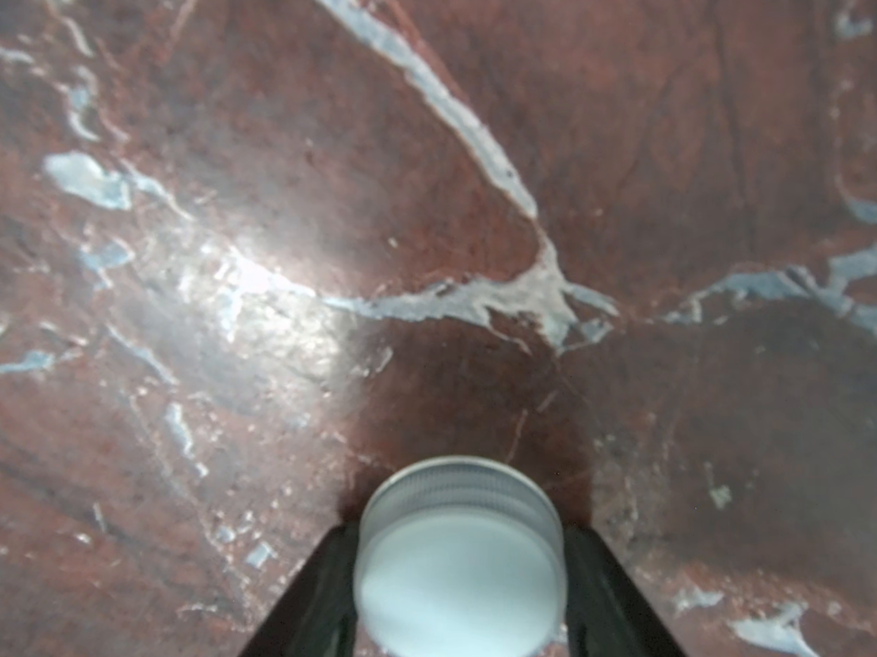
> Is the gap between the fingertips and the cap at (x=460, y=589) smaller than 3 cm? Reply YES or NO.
YES
